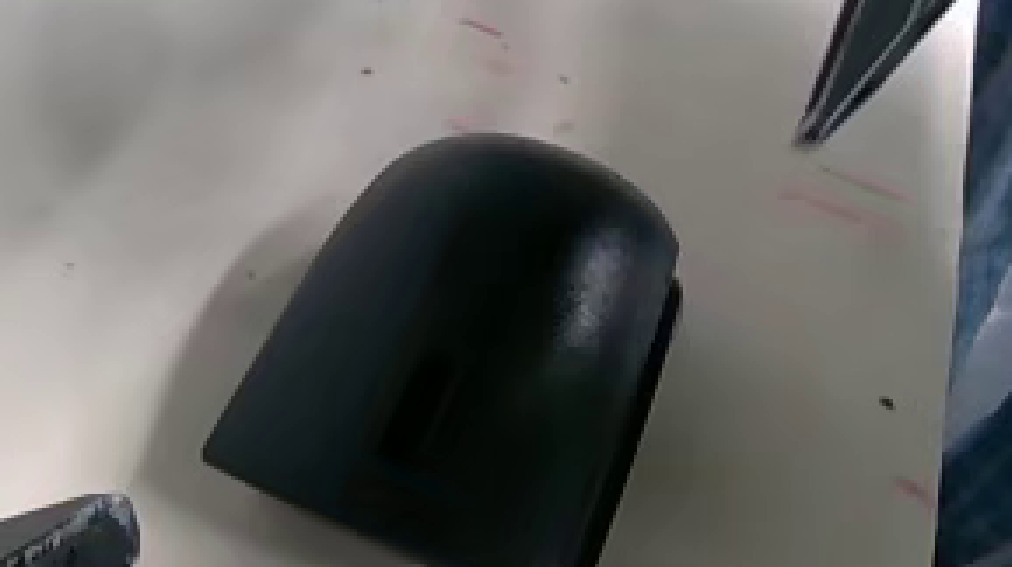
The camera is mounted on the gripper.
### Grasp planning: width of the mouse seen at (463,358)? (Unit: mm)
62 millimeters

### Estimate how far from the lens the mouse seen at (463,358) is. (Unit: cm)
21.7 centimeters

